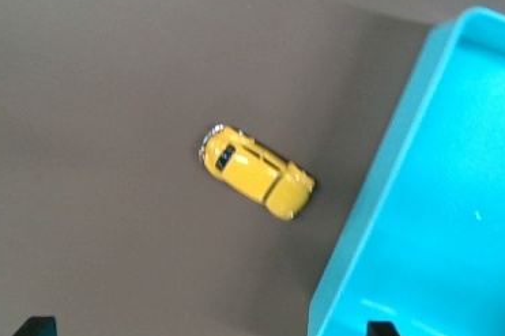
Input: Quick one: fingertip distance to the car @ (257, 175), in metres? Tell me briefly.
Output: Distance from the fingertips to the car @ (257, 175): 0.297 metres.
